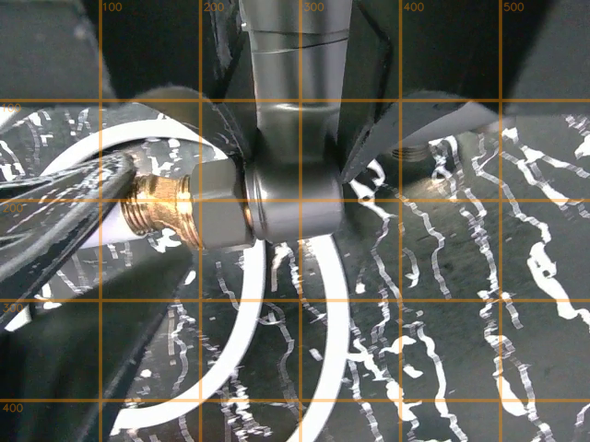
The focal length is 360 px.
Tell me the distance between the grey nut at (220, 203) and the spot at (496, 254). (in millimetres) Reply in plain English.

Somewhere around 216 mm.

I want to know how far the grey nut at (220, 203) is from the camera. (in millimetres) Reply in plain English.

The grey nut at (220, 203) sits about 104 mm away.

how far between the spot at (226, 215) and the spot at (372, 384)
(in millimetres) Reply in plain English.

Straight line: 209 mm.

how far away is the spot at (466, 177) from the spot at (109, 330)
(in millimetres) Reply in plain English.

approx 235 mm

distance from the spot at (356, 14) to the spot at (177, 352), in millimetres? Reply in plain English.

I'd say 274 mm.

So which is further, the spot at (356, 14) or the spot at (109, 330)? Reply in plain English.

I'd go with the spot at (109, 330).

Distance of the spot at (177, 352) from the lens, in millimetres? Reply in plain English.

Its depth is about 289 mm.

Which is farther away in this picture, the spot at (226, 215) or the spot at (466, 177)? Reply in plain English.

The spot at (466, 177) lies farther out.

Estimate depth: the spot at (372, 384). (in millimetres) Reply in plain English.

Roughly 257 mm from the viewpoint.

